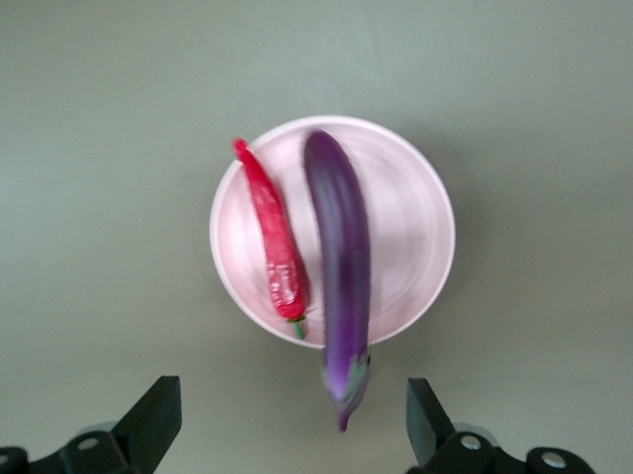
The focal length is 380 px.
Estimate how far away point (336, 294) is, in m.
0.245
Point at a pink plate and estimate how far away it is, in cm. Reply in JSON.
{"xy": [409, 211], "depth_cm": 31.3}
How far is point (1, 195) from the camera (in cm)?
35.1
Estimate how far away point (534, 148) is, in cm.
29.7
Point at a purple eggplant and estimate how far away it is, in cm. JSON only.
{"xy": [334, 188], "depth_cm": 23.4}
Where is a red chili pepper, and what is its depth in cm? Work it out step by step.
Location: (284, 266)
Edge pixels: (256, 159), (301, 338)
Size in pixels = √((301 - 256)² + (338 - 159)²) = 185 px
Physical size ≈ 15.9 cm
Depth = focal length × physical size / size in pixels = 380 × 15.9 / 185 = 32.7 cm
